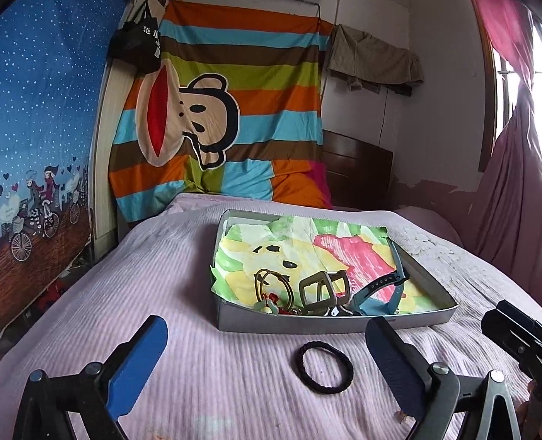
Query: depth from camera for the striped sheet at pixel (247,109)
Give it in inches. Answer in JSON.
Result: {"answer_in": 56.5}
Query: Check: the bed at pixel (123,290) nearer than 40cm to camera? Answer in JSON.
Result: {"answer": true}
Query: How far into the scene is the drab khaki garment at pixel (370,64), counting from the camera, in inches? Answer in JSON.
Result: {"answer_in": 57.2}
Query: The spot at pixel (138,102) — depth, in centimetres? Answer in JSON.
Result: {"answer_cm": 110.3}
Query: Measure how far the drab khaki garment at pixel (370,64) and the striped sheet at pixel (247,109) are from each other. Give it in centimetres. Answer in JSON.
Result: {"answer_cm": 105.3}
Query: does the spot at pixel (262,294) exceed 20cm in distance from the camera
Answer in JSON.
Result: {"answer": true}
